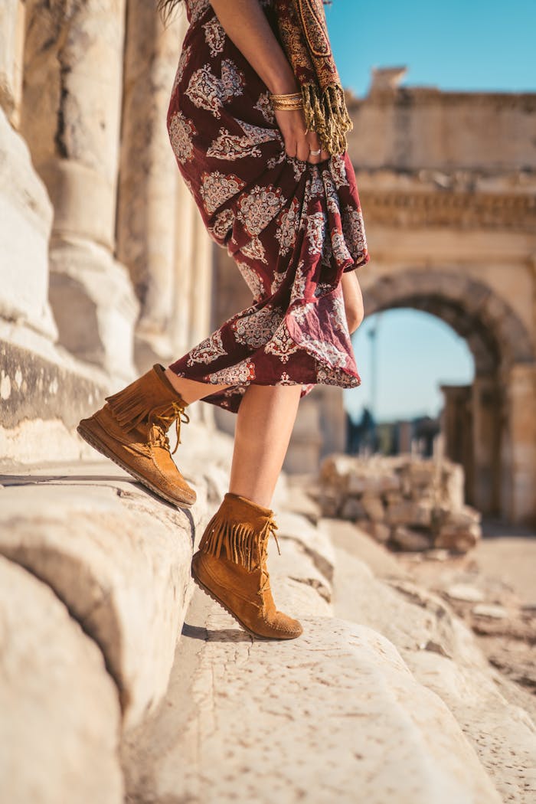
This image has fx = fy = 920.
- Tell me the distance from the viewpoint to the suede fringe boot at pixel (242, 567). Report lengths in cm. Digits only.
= 152.7
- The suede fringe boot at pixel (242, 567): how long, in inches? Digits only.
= 9.8
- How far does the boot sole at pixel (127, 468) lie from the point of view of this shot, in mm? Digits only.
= 1605
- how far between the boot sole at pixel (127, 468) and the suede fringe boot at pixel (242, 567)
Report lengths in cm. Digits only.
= 27.0
